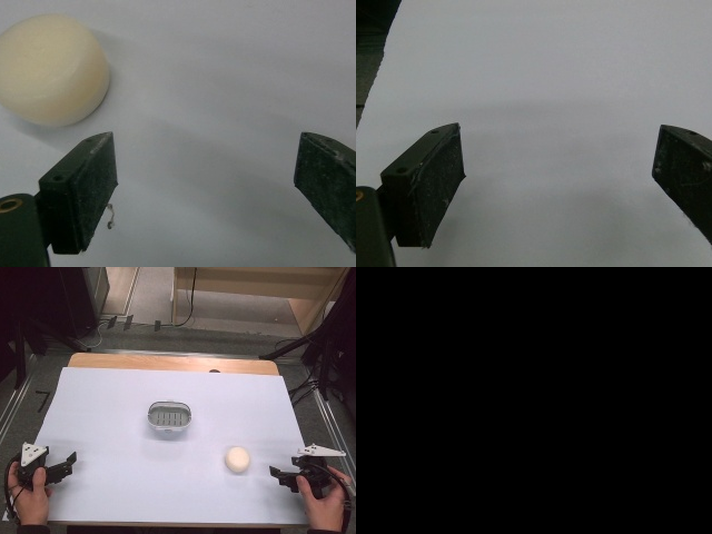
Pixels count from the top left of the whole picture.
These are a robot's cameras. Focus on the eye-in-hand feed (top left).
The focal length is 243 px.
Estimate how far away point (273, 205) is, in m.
0.126
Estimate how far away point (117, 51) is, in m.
0.171
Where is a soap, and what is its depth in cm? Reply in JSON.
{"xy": [45, 69], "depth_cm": 13.0}
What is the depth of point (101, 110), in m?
0.156
